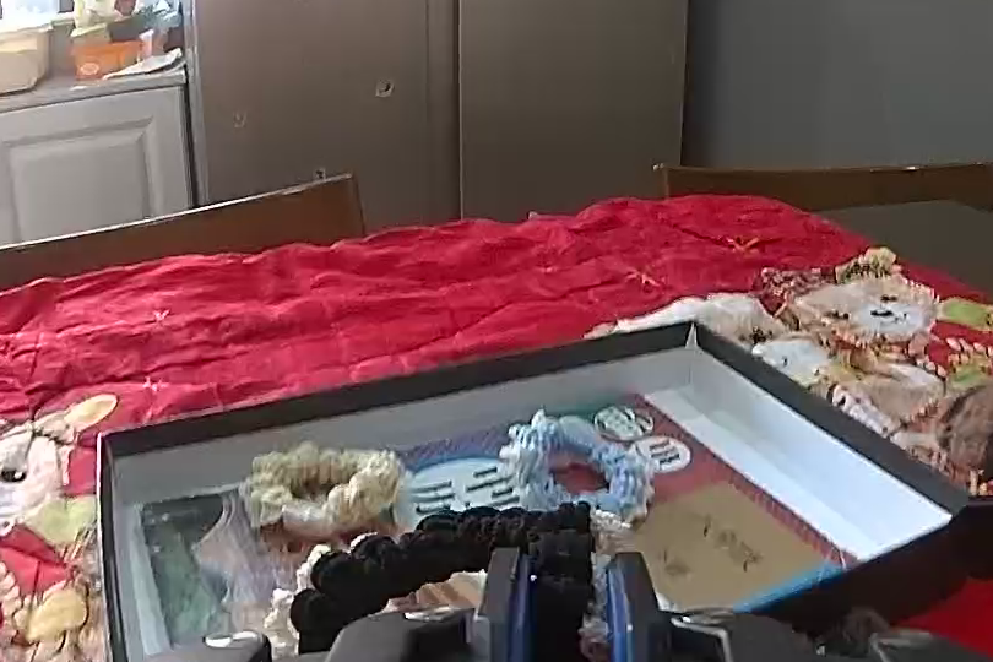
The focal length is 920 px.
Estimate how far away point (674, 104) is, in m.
1.720
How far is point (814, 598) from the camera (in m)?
0.291
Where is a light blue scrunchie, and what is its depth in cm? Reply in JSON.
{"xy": [627, 472], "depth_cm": 39.5}
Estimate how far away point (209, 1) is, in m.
1.300
